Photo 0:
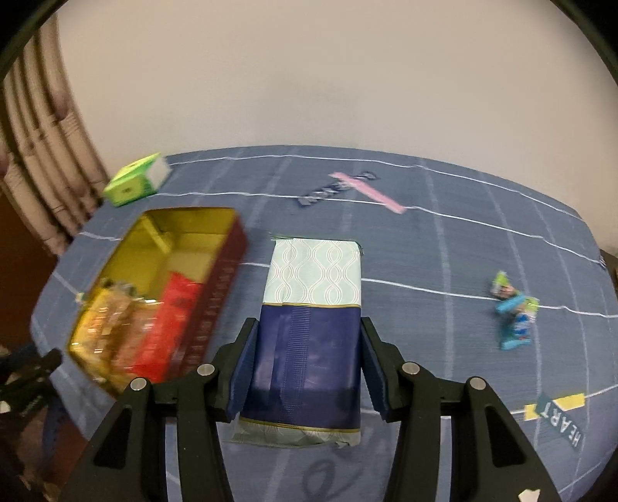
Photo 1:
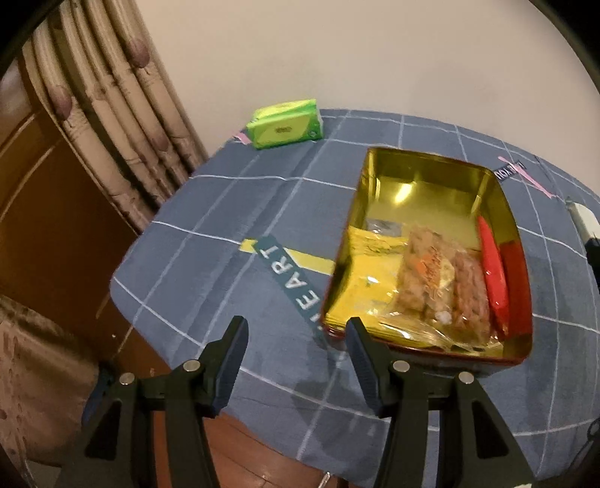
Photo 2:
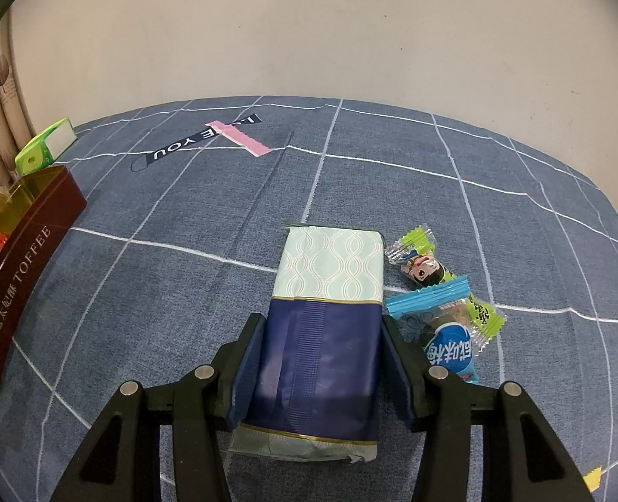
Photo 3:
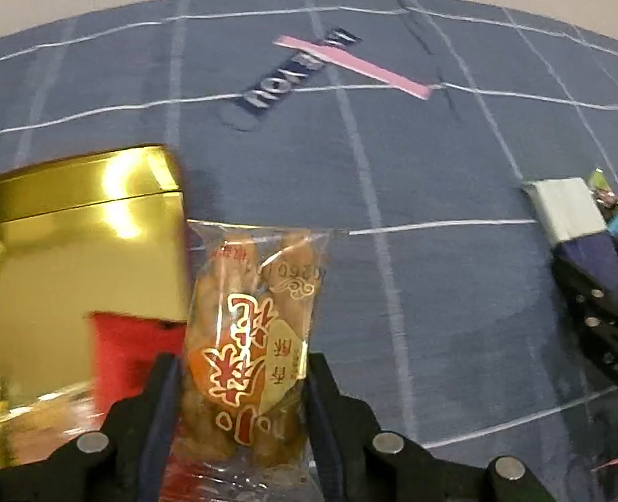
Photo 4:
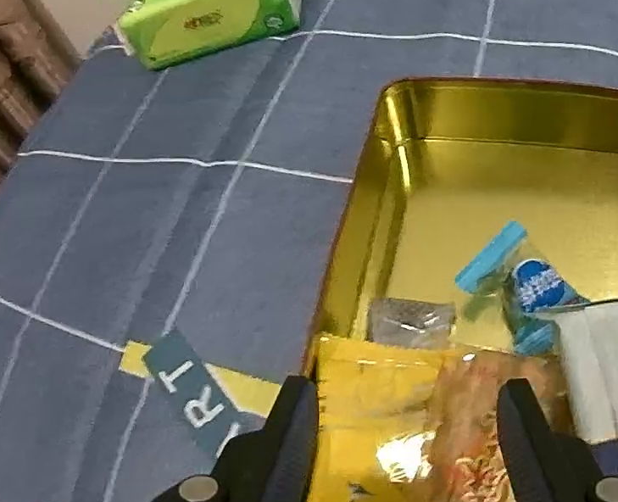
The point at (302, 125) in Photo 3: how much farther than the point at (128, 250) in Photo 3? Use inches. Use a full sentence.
Along the optical axis, the point at (302, 125) in Photo 3 is offset behind the point at (128, 250) in Photo 3 by 2.1 inches.
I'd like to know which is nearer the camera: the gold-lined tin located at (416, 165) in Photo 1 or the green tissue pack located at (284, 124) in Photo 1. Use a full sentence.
Checking the gold-lined tin located at (416, 165) in Photo 1 against the green tissue pack located at (284, 124) in Photo 1, the one with less depth is the gold-lined tin.
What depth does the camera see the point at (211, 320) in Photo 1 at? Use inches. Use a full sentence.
The range from the camera to the point at (211, 320) in Photo 1 is 8.6 inches.
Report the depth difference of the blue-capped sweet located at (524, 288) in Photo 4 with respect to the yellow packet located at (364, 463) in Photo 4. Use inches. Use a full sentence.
The blue-capped sweet located at (524, 288) in Photo 4 sits deeper in the scene than the yellow packet located at (364, 463) in Photo 4, by 1.2 inches.
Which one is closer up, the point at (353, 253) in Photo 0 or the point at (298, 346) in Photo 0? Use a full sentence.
Measured from the camera, the closer of the point at (353, 253) in Photo 0 and the point at (298, 346) in Photo 0 is the point at (298, 346) in Photo 0.
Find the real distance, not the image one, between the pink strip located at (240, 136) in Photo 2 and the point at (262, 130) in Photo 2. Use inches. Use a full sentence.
Measured in 3D, the distance from the pink strip located at (240, 136) in Photo 2 to the point at (262, 130) in Photo 2 is 0.9 inches.
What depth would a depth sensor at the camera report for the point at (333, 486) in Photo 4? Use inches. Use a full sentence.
Measured from the camera, the point at (333, 486) in Photo 4 is 6.5 inches away.
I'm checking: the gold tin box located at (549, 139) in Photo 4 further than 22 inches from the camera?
No
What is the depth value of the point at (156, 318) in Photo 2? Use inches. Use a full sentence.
The range from the camera to the point at (156, 318) in Photo 2 is 5.0 inches.
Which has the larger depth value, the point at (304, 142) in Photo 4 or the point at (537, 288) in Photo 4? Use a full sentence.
Of the pair the point at (304, 142) in Photo 4 and the point at (537, 288) in Photo 4, the one farther out is the point at (304, 142) in Photo 4.
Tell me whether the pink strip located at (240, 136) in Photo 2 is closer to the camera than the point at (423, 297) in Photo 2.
No
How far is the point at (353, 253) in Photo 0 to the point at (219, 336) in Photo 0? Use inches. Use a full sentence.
Going straight from the point at (353, 253) in Photo 0 to the point at (219, 336) in Photo 0 covers 6.3 inches.
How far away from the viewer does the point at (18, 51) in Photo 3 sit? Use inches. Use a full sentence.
Looking through the camera, the point at (18, 51) in Photo 3 is about 12.5 inches away.
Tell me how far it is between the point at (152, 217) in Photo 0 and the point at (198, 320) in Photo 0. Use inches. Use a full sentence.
The distance from the point at (152, 217) in Photo 0 to the point at (198, 320) in Photo 0 is 8.1 inches.
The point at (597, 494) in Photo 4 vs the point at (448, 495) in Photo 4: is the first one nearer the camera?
Yes
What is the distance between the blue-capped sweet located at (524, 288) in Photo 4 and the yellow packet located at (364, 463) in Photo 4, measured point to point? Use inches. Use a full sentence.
Going straight from the blue-capped sweet located at (524, 288) in Photo 4 to the yellow packet located at (364, 463) in Photo 4 covers 3.8 inches.
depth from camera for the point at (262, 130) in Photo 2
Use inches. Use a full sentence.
The point at (262, 130) in Photo 2 appears at a camera distance of 10.3 inches.
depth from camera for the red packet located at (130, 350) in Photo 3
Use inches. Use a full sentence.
Seen from the camera, the red packet located at (130, 350) in Photo 3 lies at a depth of 6.5 inches.
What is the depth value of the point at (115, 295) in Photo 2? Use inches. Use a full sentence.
The depth of the point at (115, 295) in Photo 2 is 5.4 inches.
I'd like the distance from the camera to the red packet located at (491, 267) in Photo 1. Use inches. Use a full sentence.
Measured from the camera, the red packet located at (491, 267) in Photo 1 is 5.6 inches away.
